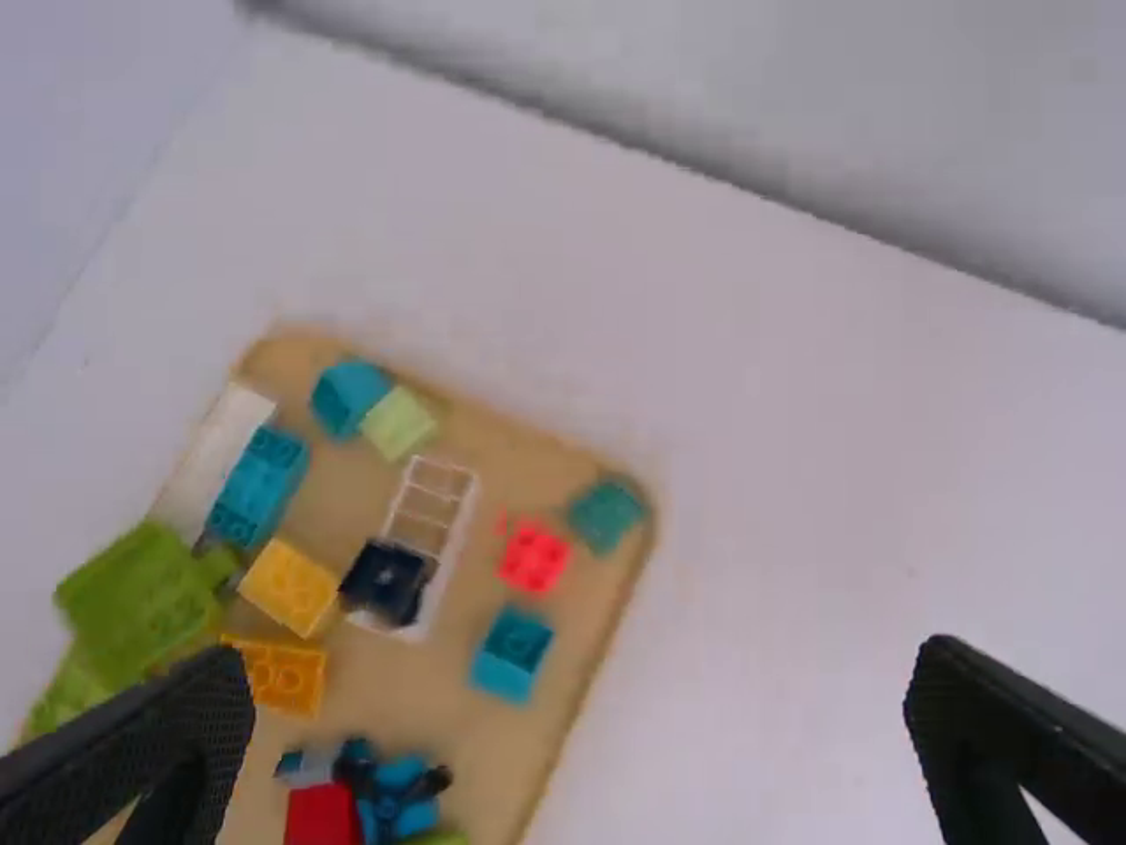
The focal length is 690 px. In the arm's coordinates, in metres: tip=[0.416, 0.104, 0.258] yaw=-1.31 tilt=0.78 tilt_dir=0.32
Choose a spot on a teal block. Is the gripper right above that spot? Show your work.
Teal block: pixel (512, 653)
Where the gripper would land: (615, 664)
Error right in the image: about -0.051 m
Error up in the image: about 0.005 m
Image right, in the arm's axes = (cos(yaw), sin(yaw)) = (cos(-1.31), sin(-1.31)) = (0.258, -0.966)
Image up, in the arm's axes = (-sin(yaw), cos(yaw)) = (0.966, 0.258)
Move = error right * image right + error up * image up = -0.051 * (0.258, -0.966) + 0.005 * (0.966, 0.258) = (-0.008, 0.051) m
Goal = tip + move = (0.416, 0.104) + (-0.008, 0.051) = (0.408, 0.155) m
Length of the move = sqrt((-0.008)^2 + 0.051^2) = 0.052 m
Lined up (within 0.02 m)? 0.052 >= 0.02, so no
